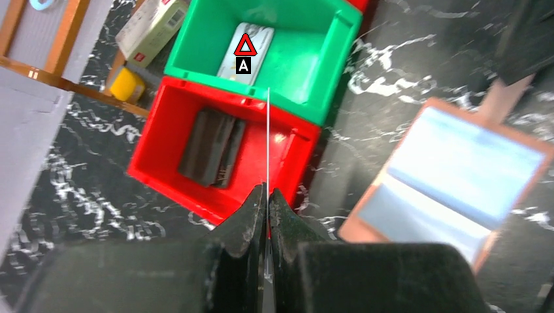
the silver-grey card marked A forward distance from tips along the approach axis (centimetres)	26.3
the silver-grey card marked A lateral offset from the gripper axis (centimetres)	3.1 to the left
